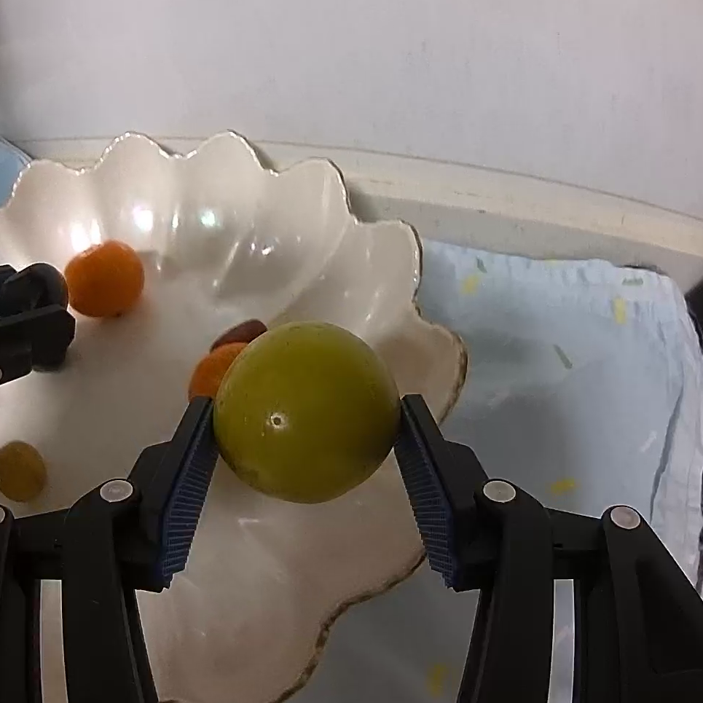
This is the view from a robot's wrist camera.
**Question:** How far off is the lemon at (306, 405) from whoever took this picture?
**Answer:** 0.097 m

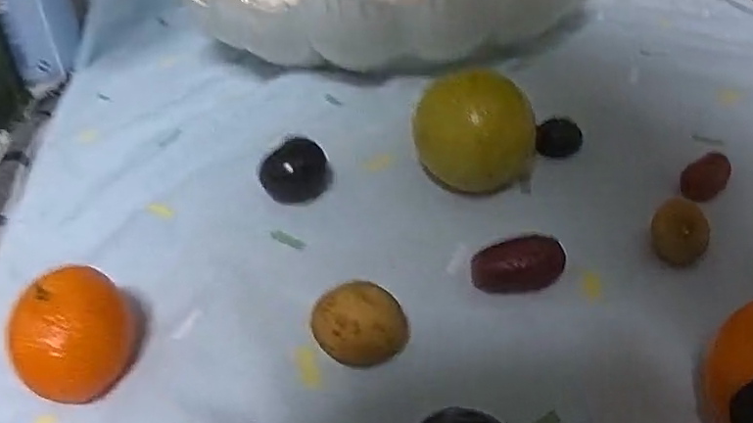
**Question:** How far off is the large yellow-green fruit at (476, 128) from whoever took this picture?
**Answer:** 0.213 m

